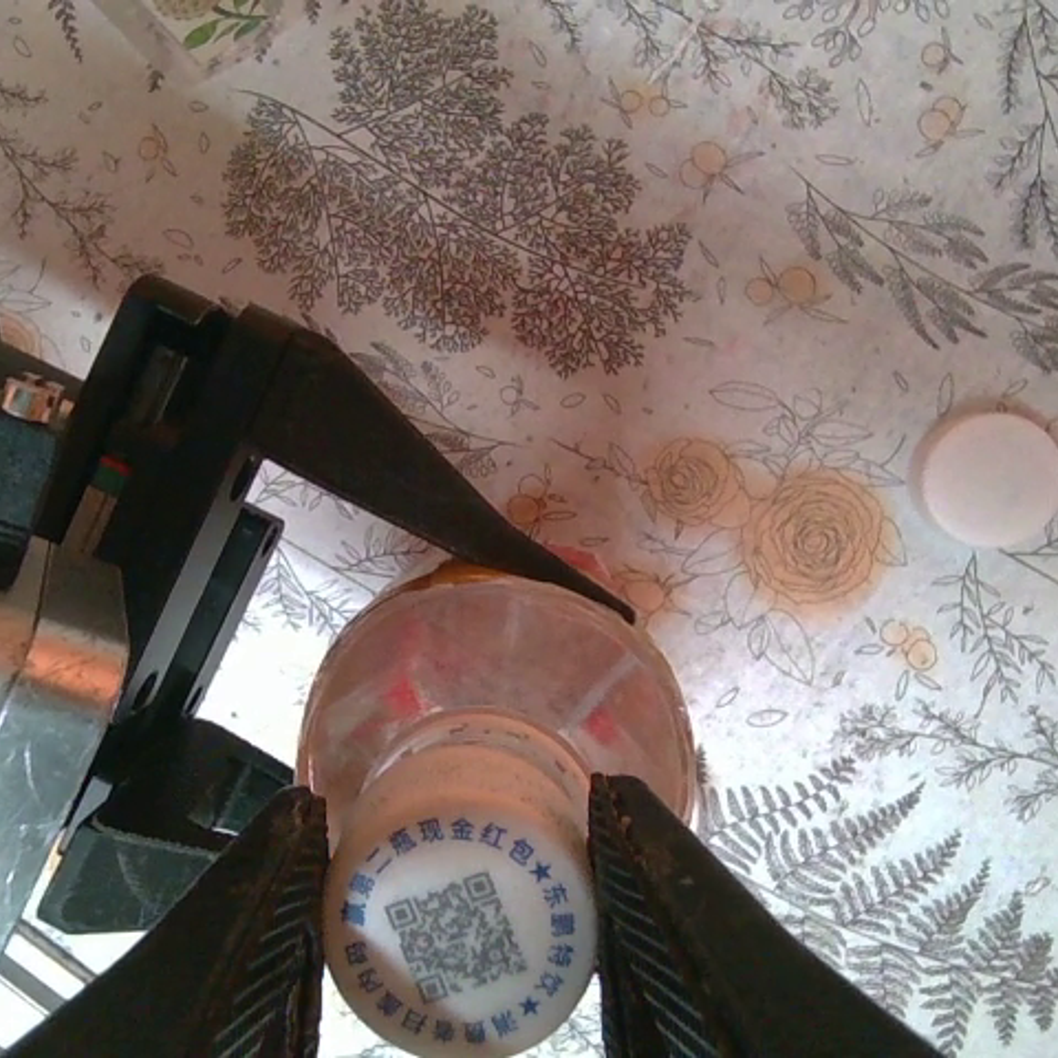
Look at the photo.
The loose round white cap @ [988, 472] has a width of 4.1 cm.
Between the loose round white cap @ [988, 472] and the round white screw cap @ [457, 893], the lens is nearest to the round white screw cap.
